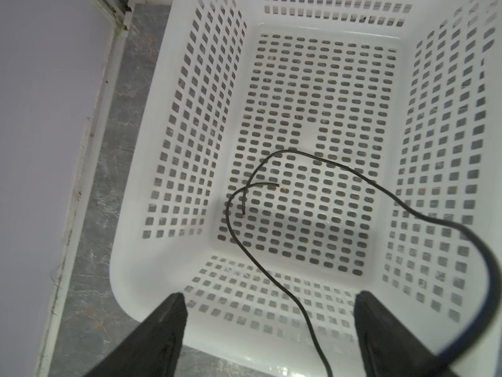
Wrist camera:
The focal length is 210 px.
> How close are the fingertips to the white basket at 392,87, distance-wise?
Approximately 26.4 centimeters.
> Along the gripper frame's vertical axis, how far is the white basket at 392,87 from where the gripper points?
Up by 7.3 centimeters.
